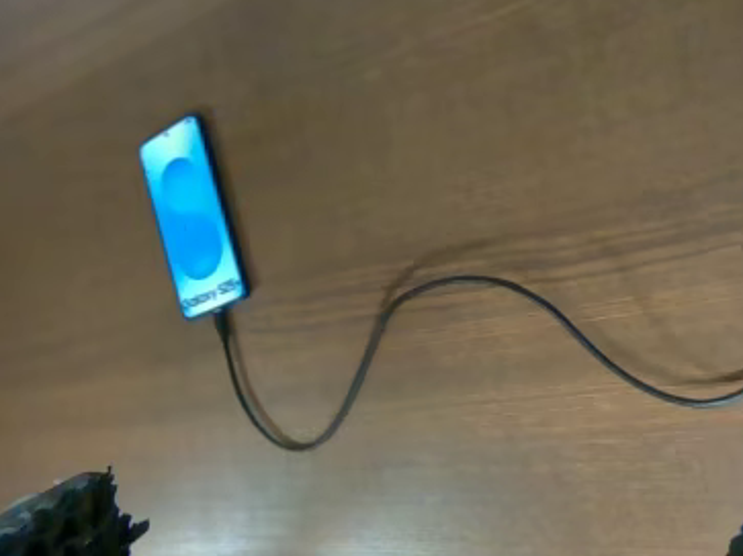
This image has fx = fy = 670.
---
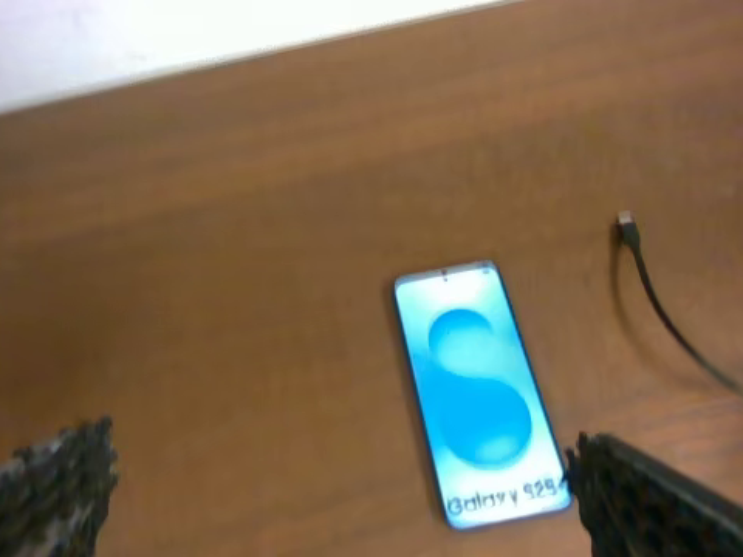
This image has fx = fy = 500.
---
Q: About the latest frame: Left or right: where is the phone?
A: Right
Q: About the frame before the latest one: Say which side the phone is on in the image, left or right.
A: Left
